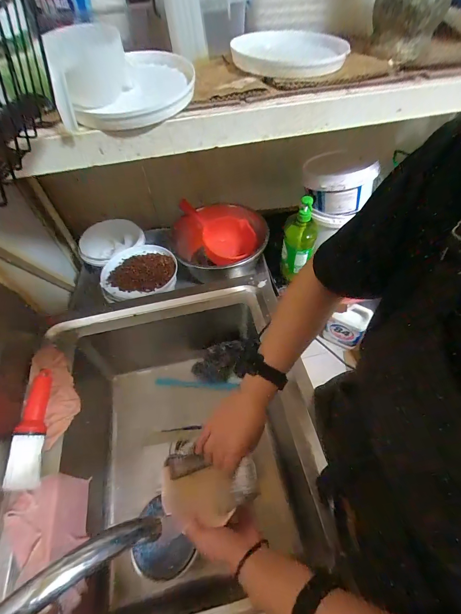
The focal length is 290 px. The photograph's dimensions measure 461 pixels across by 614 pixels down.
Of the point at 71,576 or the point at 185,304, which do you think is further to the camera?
the point at 185,304

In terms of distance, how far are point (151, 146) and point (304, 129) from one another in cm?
26.0

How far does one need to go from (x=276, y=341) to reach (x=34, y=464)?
46.2cm

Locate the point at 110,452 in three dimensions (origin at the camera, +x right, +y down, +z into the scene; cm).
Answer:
(-28.3, 34.3, 68.2)

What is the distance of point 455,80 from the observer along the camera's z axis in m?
0.50

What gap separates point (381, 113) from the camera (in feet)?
1.67

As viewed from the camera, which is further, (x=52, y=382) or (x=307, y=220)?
(x=307, y=220)

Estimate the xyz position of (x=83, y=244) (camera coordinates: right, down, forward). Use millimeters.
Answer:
(-539, -229, 1058)

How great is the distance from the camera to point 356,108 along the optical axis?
493 mm

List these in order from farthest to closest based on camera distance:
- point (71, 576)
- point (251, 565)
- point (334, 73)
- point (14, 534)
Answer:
1. point (334, 73)
2. point (14, 534)
3. point (251, 565)
4. point (71, 576)

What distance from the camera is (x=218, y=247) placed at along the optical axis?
1.07 metres

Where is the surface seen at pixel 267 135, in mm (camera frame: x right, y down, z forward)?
(63, -289, 484)

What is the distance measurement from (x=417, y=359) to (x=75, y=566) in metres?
0.46

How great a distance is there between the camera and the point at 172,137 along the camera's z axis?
1.478ft

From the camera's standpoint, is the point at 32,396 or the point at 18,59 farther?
the point at 32,396

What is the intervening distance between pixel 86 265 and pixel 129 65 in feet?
1.92

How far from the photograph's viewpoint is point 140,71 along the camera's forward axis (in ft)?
1.71

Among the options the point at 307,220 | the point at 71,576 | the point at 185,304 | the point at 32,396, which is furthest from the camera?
the point at 307,220

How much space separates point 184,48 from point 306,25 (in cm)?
31.8

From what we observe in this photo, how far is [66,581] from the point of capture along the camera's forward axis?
0.23 m

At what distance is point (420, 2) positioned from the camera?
0.48 metres

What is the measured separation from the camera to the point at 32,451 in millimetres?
497

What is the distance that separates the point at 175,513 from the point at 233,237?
2.779ft
